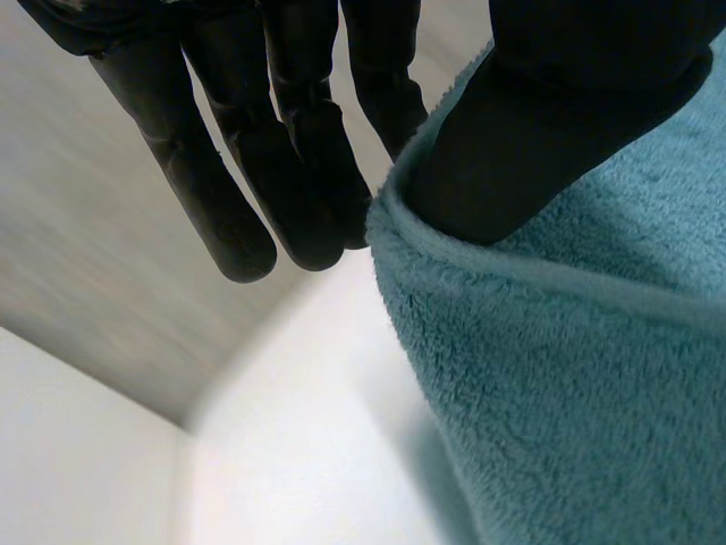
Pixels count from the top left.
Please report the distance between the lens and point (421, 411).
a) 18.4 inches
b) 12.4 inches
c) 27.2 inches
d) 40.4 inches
b
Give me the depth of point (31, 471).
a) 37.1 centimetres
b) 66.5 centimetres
a
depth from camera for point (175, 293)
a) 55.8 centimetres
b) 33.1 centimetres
a
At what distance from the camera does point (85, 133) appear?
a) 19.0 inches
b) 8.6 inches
a
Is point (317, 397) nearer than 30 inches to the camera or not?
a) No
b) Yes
b
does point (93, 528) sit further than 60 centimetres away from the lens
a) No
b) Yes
a
